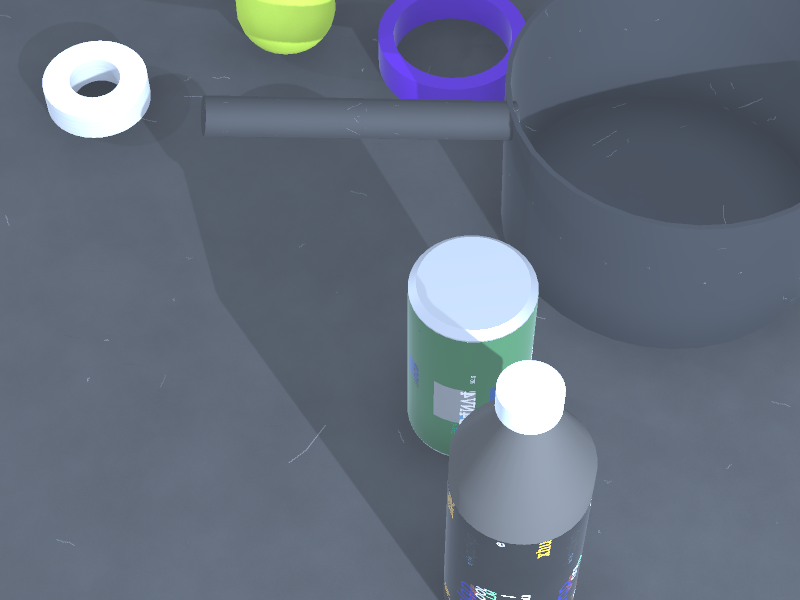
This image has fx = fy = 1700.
Operator: Is the bottle located at 518,492 in excess of 100 centimeters from the lens?
Robot: No.
Operator: Distance from camera to the can located at 464,330: does it exceed 160 centimeters?
Robot: No.
Operator: What is the distance between the camera and the surface at 267,141?
Robot: I'd estimate 107 centimeters.
Operator: closer one? the surface at 466,317 / the surface at 723,179
Robot: It's the surface at 466,317.
Operator: Length of the straight line joining the surface at 723,179 and the surface at 450,541?
Robot: About 34 centimeters, straight-line.
Operator: Is the surface at 509,66 or the surface at 450,541 the nearer one?
Robot: That's the surface at 450,541.
Operator: is the surface at 343,122 further away than 170 centimeters from cam
Robot: No.
